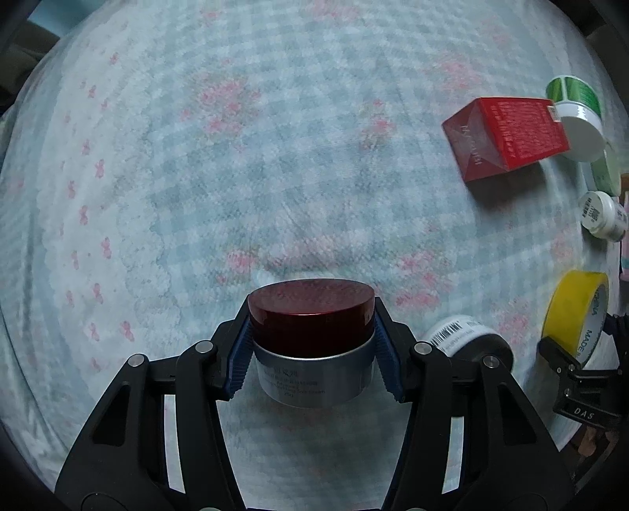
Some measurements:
Q: distance camera the blue checked cloth at 235,177
(Unit: millimeters) Return JSON.
A: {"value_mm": 128}
Q: I'm trying to figure out if the surface at 163,142 or the dark red lid at 310,342 is closer to the camera. Which? Return JSON.
A: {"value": "dark red lid at 310,342"}
Q: Kindly provide the distance between the dark red lid at 310,342 and the surface at 357,121. (Unit: millimeters) Return JSON.
A: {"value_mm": 122}
Q: Which is nearer in depth, the surface at 416,443 or the surface at 357,121? Return JSON.
A: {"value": "surface at 416,443"}
Q: From the camera, how far is the surface at 357,429? (Unit: millimeters) Return JSON.
A: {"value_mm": 136}
Q: Check whether the surface at 272,117 lies at a greater depth than the surface at 159,374. Return JSON.
A: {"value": true}
Q: what depth is the surface at 428,269 at
(Unit: millimeters) Return JSON.
A: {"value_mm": 129}
